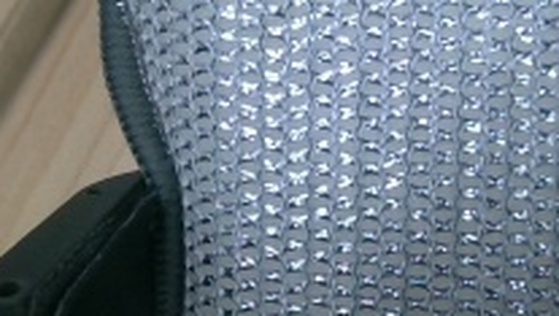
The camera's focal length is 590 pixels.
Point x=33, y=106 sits 6.3 inches from the camera.
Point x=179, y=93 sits 3.2 inches from the camera.
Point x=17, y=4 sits 6.4 inches from the camera.
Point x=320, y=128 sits 3.0 inches from the camera.
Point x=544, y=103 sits 2.9 inches from the camera.
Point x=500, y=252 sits 2.9 inches from the camera.
